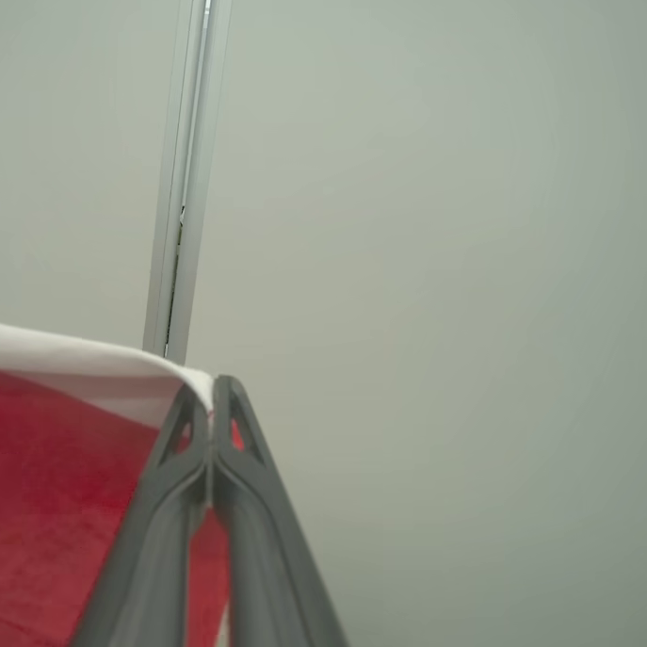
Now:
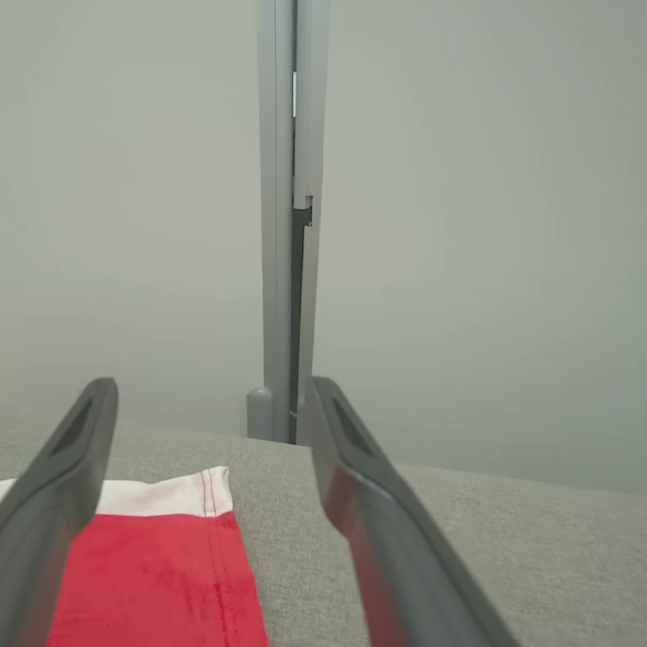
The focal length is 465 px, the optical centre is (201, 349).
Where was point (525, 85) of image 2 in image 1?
[292, 363]
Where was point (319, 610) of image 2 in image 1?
out of view
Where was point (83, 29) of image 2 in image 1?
[9, 260]
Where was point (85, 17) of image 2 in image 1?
[12, 253]
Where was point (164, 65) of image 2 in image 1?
[65, 299]
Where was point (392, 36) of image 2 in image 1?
[217, 319]
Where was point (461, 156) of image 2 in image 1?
[255, 398]
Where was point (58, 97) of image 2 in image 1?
out of view
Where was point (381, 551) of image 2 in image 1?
on the gripper
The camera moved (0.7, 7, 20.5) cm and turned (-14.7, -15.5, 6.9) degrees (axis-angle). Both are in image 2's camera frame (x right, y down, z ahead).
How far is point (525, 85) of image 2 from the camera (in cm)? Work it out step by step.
Match in image 1: (292, 363)
Lens distortion: too large to triangulate
Depth ≈ 42.8 cm
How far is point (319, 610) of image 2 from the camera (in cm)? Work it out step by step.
Match in image 1: out of view, so can't triangulate
Depth ≈ 20.8 cm
